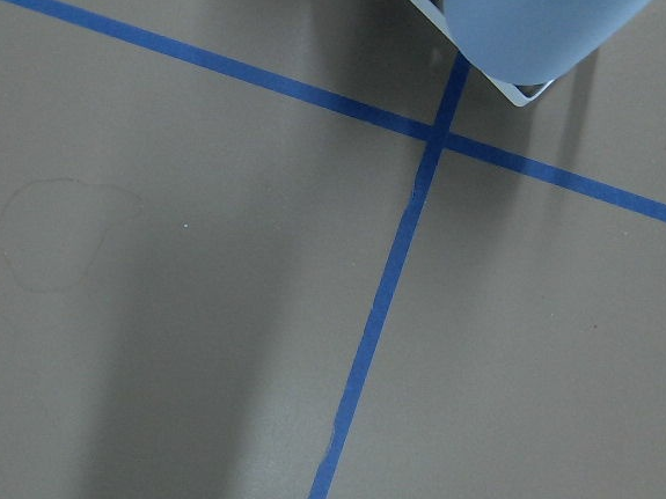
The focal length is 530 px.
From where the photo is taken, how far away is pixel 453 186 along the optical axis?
32.2 centimetres

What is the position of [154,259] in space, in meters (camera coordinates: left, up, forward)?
(0.106, -0.006, 0.315)

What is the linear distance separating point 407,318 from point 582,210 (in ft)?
0.408

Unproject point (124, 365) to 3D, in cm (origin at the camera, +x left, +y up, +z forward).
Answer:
(12.4, -6.9, 31.6)

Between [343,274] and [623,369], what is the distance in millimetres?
180

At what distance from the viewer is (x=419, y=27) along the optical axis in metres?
0.318

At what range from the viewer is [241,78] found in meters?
0.314

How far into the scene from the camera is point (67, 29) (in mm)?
309

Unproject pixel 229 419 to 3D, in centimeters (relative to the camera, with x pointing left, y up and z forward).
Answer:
(6.1, -10.1, 31.9)

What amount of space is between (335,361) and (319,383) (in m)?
0.016

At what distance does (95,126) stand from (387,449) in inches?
10.21

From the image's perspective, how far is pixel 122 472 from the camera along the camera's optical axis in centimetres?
31.7

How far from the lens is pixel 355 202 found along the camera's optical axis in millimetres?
319

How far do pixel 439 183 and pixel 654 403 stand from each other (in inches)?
7.38

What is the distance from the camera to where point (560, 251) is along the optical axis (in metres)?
0.325

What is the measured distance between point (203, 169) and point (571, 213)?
222 millimetres

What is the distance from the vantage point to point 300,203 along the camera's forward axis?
31.8 cm

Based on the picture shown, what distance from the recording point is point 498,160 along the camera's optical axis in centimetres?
32.2
